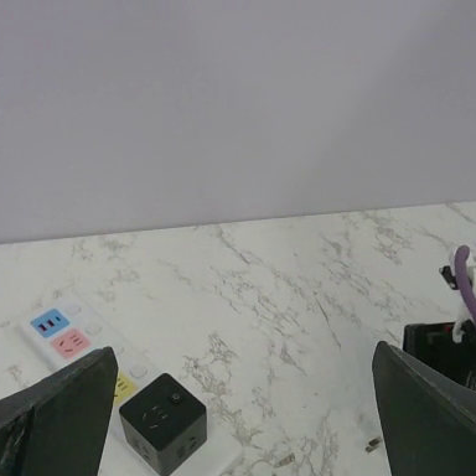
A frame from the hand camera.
> How far laterally do the gripper fingers have to travel to be aligned with the black cube socket located at (x=163, y=422) in mm? Leave out the unit. Positive means right.
-74
> Would the gripper still be short of the black cube socket located at (x=163, y=422) after advancing 140 mm in the direction it points? Answer yes or no.
no
